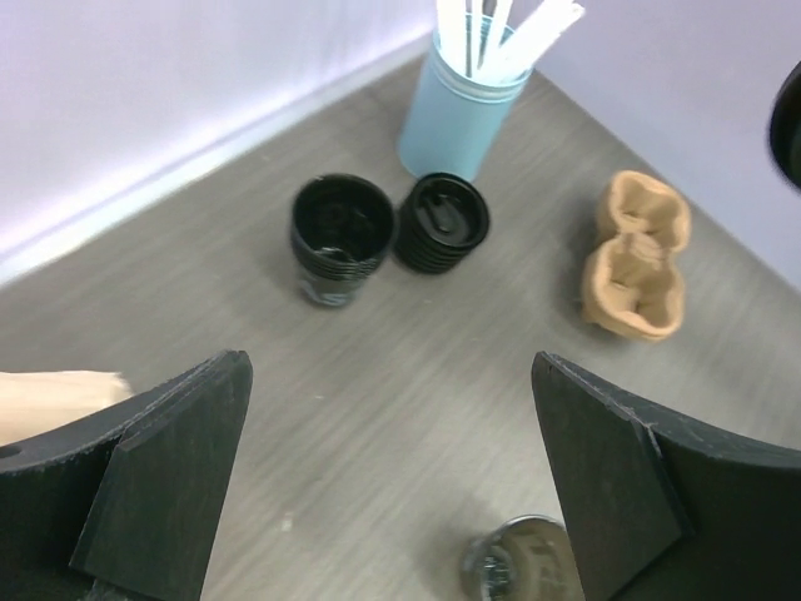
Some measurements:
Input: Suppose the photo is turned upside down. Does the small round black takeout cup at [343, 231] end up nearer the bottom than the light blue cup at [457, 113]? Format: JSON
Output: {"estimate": "no"}
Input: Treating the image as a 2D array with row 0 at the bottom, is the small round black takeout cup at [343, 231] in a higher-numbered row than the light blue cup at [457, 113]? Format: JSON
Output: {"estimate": "no"}
